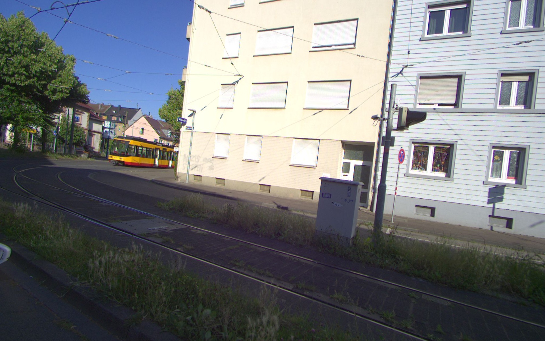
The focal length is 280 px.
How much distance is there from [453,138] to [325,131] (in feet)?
18.7

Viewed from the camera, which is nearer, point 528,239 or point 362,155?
point 528,239

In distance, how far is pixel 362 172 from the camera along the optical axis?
14.5m

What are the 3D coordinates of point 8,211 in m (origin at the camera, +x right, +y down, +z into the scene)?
(-5.53, 0.66, 5.85)

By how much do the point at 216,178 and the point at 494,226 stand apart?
1422 centimetres

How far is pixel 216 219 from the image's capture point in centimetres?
716

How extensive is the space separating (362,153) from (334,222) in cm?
927

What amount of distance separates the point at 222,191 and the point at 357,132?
25.6 feet

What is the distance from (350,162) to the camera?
14.7 meters

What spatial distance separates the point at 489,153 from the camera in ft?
38.2

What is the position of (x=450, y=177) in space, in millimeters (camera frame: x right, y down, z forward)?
(7766, -38, 12291)

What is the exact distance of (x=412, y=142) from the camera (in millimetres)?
12876

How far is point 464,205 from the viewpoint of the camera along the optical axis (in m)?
12.0

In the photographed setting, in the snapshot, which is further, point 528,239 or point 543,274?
point 528,239

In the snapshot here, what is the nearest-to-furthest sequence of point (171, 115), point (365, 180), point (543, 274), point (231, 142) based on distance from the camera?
1. point (543, 274)
2. point (365, 180)
3. point (231, 142)
4. point (171, 115)

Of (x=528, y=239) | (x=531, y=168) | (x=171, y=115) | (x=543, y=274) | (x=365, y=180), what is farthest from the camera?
(x=171, y=115)

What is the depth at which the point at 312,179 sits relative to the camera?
14915mm

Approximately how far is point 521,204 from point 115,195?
15.4m

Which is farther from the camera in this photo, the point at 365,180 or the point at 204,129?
the point at 204,129

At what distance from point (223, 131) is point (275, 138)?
3.55 m

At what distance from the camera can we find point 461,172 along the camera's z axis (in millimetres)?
12058

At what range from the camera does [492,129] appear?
11.6 metres

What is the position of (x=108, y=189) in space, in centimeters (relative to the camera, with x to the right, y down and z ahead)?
(-636, 43, 1076)
